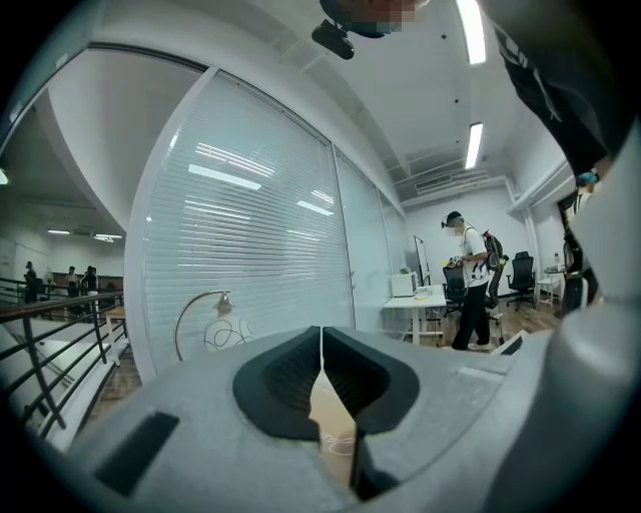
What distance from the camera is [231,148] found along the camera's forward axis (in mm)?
526

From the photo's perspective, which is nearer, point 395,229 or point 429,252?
point 395,229

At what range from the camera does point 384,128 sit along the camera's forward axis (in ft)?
6.203

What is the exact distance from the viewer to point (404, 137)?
205.5cm

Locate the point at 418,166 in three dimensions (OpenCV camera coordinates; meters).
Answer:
(2.164, -1.971, 2.771)

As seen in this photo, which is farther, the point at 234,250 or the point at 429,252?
the point at 429,252

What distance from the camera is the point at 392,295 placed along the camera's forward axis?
1.778 m

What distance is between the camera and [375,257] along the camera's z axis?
1.516m

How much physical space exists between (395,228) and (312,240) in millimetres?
2144

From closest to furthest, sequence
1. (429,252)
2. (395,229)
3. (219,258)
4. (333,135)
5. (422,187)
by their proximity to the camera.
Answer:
(219,258) → (333,135) → (395,229) → (422,187) → (429,252)

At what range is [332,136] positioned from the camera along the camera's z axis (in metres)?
1.223

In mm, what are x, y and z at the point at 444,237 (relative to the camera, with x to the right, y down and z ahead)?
(3017, -410, 3115)

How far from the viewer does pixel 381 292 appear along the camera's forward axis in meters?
1.502

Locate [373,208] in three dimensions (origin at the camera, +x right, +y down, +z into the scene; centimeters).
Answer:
(62.6, -55.6, 174.2)

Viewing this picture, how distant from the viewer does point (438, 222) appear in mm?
3202

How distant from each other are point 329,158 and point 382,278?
4.265 ft

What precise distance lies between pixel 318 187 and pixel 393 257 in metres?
1.582

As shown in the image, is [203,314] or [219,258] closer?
[203,314]

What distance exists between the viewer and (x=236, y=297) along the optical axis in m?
0.478

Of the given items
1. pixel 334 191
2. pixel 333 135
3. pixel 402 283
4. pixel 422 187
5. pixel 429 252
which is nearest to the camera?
pixel 334 191

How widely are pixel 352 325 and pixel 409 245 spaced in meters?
3.200

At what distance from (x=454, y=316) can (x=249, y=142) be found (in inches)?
158.74

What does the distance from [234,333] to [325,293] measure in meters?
0.578
